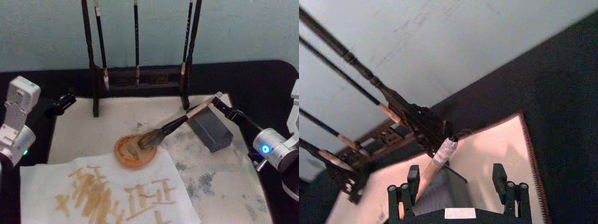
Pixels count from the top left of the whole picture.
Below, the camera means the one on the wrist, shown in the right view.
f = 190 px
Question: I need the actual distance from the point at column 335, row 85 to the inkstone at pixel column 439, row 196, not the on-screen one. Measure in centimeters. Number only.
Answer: 42.3

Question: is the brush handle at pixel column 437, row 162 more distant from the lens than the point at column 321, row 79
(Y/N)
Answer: N

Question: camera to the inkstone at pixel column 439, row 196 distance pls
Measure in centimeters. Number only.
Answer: 19.9

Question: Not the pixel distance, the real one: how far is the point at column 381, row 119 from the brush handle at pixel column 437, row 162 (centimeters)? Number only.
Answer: 39.0

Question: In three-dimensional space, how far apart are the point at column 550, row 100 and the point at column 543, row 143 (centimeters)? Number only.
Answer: 6.8

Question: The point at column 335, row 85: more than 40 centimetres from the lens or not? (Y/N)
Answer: Y

